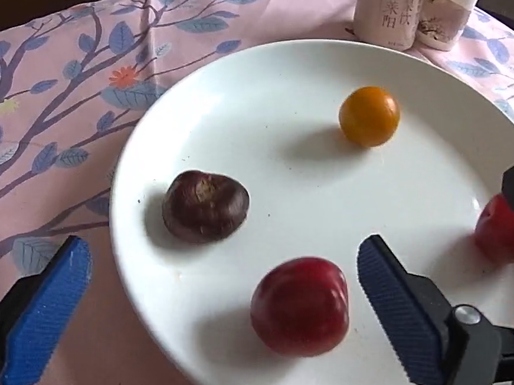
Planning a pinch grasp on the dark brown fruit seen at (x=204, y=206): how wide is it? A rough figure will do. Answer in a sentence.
Width-wise, the dark brown fruit seen at (x=204, y=206) comes in at 4 centimetres.
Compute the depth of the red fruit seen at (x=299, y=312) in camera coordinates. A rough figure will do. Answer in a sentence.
Measured from the camera, the red fruit seen at (x=299, y=312) is 12 centimetres away.
